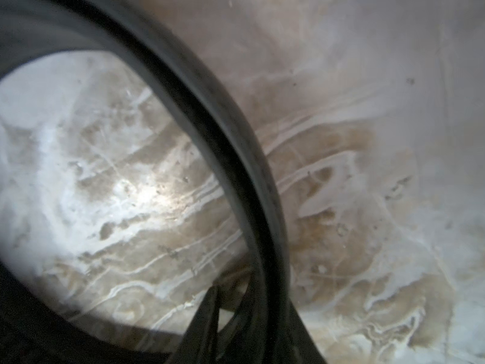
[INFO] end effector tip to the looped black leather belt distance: 124 millimetres
